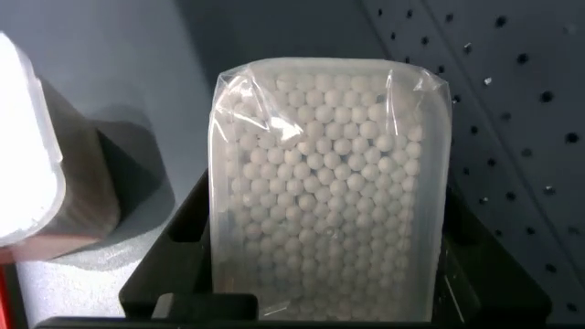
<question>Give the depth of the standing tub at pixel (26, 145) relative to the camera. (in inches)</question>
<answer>4.8 in</answer>
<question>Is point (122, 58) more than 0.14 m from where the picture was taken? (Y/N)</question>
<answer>Y</answer>
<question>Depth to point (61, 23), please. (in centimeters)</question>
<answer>21.8 cm</answer>
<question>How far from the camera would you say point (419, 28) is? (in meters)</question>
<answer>0.208 m</answer>
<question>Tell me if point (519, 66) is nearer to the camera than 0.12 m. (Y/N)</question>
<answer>N</answer>
